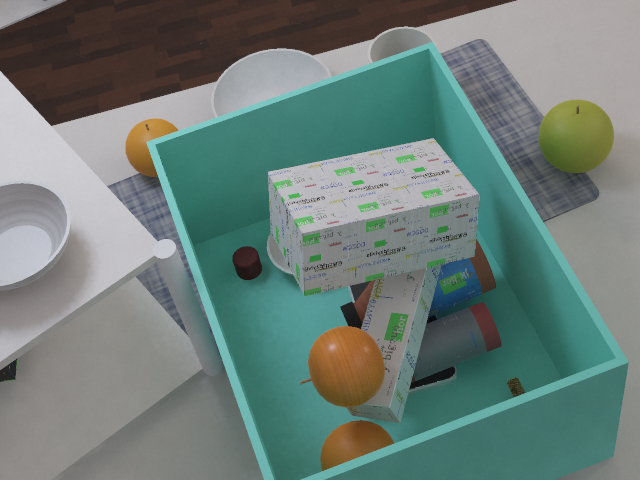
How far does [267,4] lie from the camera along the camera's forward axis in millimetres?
2549

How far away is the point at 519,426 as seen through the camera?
0.930m

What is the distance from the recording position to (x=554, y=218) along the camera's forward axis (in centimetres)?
121.3

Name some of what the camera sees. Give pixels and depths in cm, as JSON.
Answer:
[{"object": "cylinder", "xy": [247, 263], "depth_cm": 119.2}]

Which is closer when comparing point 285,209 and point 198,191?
point 285,209

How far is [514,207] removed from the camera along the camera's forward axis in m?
1.044

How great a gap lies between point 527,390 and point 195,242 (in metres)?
0.391

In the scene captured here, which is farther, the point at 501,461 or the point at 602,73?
the point at 602,73

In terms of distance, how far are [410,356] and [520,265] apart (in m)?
0.148

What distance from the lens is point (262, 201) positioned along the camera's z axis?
1.232m

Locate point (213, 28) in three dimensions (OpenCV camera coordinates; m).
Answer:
(-0.233, -0.463, 2.527)

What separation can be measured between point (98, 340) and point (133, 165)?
214 millimetres

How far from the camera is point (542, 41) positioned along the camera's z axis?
1.366m

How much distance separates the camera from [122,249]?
39.49 inches

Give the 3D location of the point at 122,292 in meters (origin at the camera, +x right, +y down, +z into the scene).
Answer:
(-0.209, 0.055, 1.219)

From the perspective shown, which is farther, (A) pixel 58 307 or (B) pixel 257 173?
(B) pixel 257 173

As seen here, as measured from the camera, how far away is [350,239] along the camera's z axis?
38.50 inches

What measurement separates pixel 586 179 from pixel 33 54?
1646mm
